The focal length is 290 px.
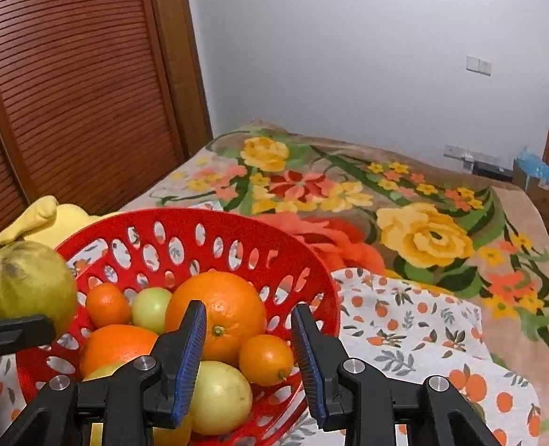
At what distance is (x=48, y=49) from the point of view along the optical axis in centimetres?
56.6

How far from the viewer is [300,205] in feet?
3.018

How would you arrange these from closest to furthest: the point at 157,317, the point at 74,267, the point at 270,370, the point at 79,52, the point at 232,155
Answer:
the point at 270,370
the point at 157,317
the point at 74,267
the point at 79,52
the point at 232,155

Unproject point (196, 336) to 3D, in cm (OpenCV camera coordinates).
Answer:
(-2.7, 4.1, 9.5)

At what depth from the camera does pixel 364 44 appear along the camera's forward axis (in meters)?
1.527

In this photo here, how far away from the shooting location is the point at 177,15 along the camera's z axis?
160.0 centimetres

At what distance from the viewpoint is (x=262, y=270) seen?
0.812 ft

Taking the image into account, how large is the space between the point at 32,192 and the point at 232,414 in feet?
2.952

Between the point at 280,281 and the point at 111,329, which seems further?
the point at 280,281

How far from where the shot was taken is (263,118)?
2153 millimetres

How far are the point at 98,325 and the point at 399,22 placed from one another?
1980 millimetres

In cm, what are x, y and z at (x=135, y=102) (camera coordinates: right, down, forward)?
(-53.2, -47.9, 97.1)

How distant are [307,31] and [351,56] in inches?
13.02

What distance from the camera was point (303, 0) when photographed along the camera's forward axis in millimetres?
1471

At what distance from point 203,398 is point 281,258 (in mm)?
127

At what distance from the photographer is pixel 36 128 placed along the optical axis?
621 mm

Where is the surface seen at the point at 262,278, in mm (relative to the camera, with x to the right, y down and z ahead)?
(-10, 47, 246)

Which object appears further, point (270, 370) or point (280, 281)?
point (280, 281)

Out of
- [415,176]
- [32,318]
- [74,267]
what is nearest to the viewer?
[32,318]

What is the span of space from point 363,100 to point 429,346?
1866 millimetres

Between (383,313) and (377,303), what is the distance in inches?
0.96

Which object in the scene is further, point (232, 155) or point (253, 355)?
point (232, 155)

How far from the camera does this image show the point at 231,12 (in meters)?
1.666
